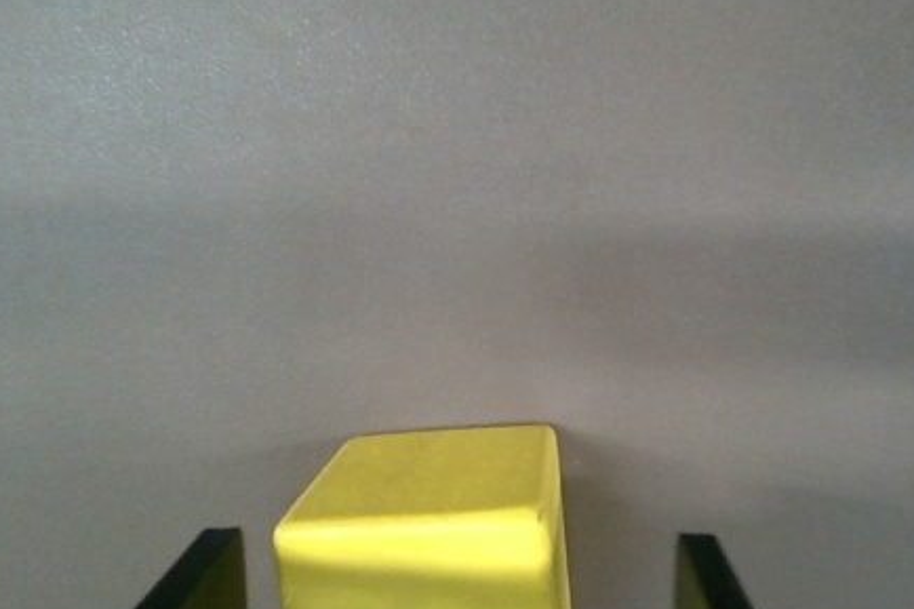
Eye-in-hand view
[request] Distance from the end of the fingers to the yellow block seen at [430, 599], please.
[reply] approx 2.2 cm
